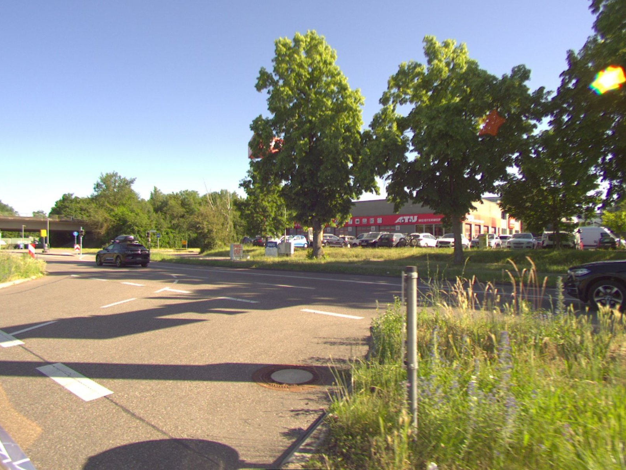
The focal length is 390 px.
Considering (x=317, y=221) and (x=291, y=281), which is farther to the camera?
(x=317, y=221)

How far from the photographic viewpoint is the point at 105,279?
52.7 feet

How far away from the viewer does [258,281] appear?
1656cm

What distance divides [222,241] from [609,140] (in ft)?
134

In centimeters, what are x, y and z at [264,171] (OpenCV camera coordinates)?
(-370, -470, 2958)

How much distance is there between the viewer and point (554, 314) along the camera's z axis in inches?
340

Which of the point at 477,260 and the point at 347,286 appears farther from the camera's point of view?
the point at 477,260

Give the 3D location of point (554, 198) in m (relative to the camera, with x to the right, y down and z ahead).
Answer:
(15.28, -2.25, 25.28)

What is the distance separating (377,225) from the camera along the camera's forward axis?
63611 mm

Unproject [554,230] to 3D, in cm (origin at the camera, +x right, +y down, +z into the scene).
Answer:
(1540, -27, 2550)

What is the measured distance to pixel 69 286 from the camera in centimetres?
1280

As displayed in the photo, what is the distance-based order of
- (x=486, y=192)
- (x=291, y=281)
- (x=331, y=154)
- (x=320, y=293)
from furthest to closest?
(x=331, y=154)
(x=486, y=192)
(x=291, y=281)
(x=320, y=293)

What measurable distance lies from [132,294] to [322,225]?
62.1 ft

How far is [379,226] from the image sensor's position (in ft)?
207

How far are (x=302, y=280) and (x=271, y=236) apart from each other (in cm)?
2263

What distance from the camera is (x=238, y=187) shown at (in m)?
40.9

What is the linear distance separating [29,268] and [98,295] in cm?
764

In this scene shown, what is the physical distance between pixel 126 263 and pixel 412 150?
1771 centimetres

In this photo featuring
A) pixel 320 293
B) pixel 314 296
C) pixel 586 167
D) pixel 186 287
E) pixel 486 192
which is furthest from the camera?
pixel 486 192

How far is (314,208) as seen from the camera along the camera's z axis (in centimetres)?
2801

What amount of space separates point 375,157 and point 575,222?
16.1m

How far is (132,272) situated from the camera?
69.9 ft

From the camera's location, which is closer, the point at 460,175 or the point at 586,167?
the point at 586,167
